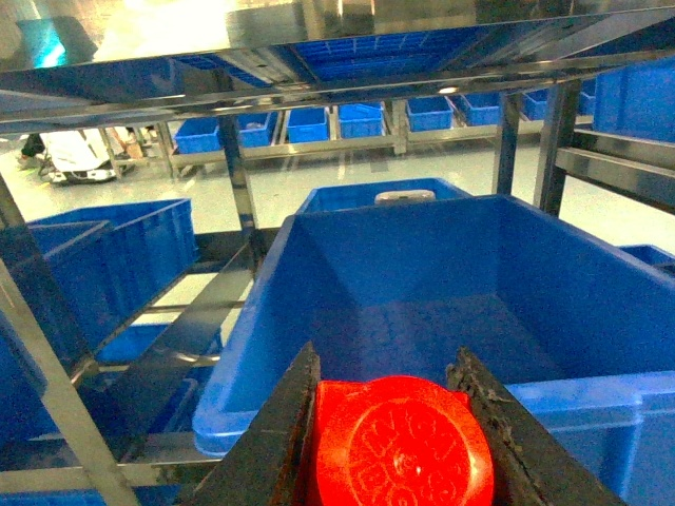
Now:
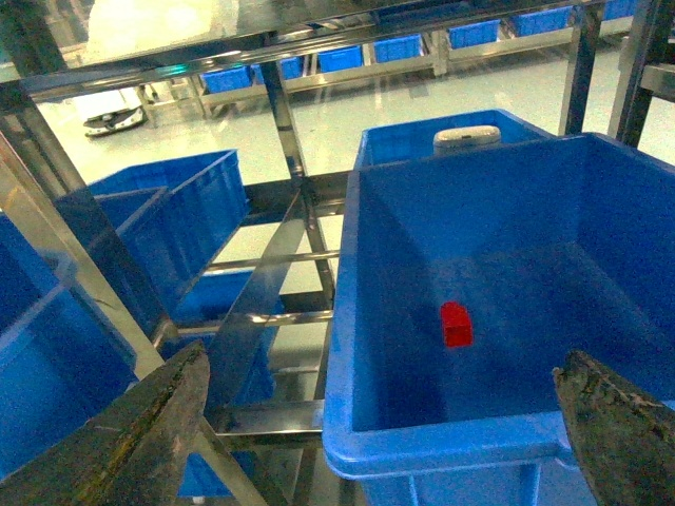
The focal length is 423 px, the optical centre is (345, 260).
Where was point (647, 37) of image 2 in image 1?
[557, 125]
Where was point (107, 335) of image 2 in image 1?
[7, 341]
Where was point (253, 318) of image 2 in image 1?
[178, 356]
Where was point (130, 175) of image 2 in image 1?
[79, 216]
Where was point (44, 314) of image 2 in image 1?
out of view
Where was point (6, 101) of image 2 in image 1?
out of view
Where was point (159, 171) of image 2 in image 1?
[111, 214]
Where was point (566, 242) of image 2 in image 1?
[487, 294]
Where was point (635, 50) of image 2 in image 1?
[548, 135]
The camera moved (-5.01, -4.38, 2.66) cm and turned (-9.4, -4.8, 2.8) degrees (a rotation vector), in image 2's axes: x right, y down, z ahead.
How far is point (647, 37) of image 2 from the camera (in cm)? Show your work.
Match in image 1: (557, 125)
Lens distortion: small
Without the rotation = (557, 125) rotated by (9.4, 4.8, -2.8) degrees = (612, 22)
Shift in x = 612 - 647 = -35 px
Pixels from centre = 612 - 345 = 267 px
Depth = (focal length × move right - pixels from centre × move ahead) / shift = (423 × (-5.01) - 267 × 2.66) / (-35) = (-2119.23 - 710.22) / (-35) = -2829.45 / (-35) = 80.8 cm
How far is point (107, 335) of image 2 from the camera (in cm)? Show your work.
Match in image 1: (7, 341)
Lens distortion: small
Without the rotation = (7, 341) rotated by (9.4, 4.8, -2.8) degrees = (70, 282)
Shift in y = 282 - 335 = -53 px
Pixels from centre = 282 - 260 = 22 px
Depth = (focal length × move down - pixels from centre × move ahead) / shift = (423 × (-4.38) - 22 × 2.66) / (-53) = (-1852.74 - 58.52) / (-53) = -1911.26 / (-53) = 36.1 cm
